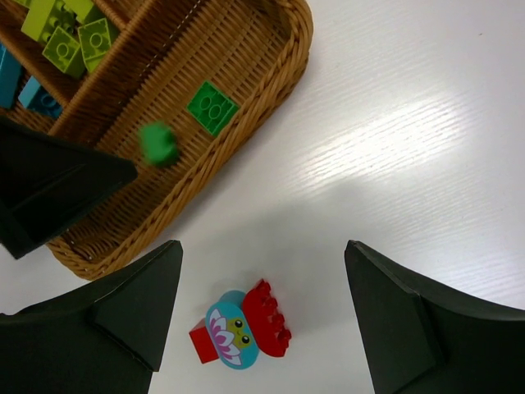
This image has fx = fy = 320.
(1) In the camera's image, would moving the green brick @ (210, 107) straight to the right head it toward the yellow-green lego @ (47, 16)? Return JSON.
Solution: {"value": "no"}
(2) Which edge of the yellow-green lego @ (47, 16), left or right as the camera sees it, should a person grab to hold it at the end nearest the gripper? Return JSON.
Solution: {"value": "right"}
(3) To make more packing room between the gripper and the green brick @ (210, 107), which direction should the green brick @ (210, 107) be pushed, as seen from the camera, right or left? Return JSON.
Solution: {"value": "left"}
